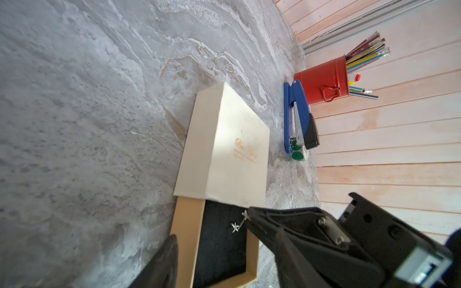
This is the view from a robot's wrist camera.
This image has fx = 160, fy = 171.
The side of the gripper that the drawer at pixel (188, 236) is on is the left.
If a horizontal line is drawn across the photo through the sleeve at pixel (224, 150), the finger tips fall below it.
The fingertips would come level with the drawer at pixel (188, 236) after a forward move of 9 millimeters.
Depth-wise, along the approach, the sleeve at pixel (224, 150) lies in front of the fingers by 50 millimeters.
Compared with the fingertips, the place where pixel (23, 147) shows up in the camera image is higher.
